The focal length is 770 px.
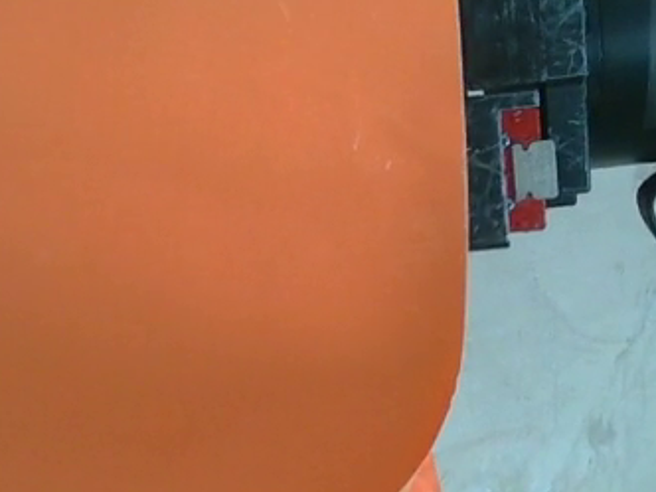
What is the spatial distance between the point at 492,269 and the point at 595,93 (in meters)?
0.220

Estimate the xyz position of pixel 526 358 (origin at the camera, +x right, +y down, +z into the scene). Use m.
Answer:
(0.092, 0.052, 0.351)

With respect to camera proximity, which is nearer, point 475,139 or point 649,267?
point 475,139

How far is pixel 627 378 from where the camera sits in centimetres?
39.6

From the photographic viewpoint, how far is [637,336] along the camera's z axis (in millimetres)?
410

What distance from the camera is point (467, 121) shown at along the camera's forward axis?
12.2 cm

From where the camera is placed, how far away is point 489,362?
0.334m

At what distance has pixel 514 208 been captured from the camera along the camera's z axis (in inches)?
4.89

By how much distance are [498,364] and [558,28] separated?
0.243 m

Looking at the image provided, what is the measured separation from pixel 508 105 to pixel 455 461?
8.69 inches

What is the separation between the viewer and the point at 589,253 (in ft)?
1.311

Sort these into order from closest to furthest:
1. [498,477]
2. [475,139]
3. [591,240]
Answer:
1. [475,139]
2. [498,477]
3. [591,240]

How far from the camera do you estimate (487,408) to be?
327mm

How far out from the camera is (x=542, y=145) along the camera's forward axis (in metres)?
0.121

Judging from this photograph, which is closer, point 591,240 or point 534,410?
point 534,410

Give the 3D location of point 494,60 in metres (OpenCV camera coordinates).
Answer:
(0.025, -0.028, 0.117)

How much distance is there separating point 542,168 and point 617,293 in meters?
0.312

